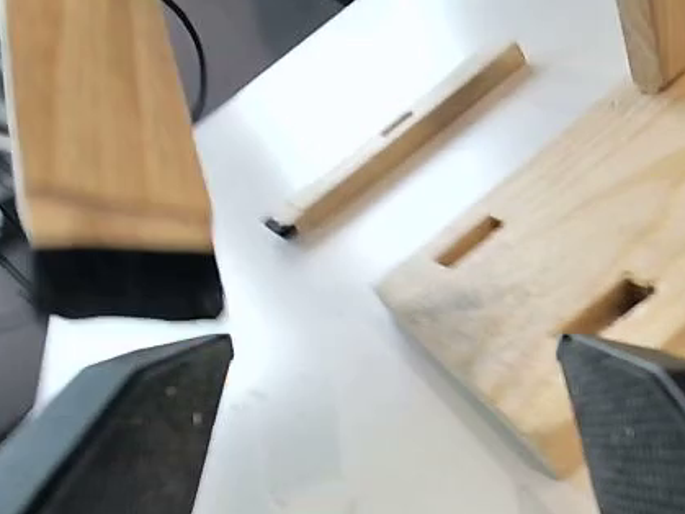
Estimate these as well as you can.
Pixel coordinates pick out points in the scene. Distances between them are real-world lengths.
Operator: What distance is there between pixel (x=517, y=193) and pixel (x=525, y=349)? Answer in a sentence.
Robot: The actual distance between pixel (x=517, y=193) and pixel (x=525, y=349) is close to 3.9 in.
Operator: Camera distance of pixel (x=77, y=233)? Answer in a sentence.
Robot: Relative to the camera, pixel (x=77, y=233) sits at a depth of 4.4 in.
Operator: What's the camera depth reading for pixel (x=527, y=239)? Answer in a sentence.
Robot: The distance between the camera and pixel (x=527, y=239) comes out to 8.6 in.
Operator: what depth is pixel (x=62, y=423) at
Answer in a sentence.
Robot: From the lens, pixel (x=62, y=423) is about 2.4 in away.
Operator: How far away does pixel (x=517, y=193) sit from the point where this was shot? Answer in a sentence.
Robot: The camera is separated from pixel (x=517, y=193) by 9.7 in.
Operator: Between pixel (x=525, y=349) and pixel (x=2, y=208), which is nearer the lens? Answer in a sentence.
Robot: Between pixel (x=525, y=349) and pixel (x=2, y=208), the nearer to the camera turns out to be pixel (x=525, y=349).
